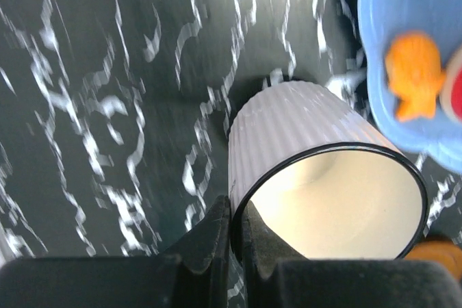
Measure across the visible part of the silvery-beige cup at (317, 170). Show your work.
True size ≈ 8.0 cm
Opposite edges: (229, 170), (417, 170)
Apparent size = 417 - 229 = 188 px
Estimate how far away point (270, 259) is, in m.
0.07
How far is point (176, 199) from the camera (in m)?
0.24
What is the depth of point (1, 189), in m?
0.22
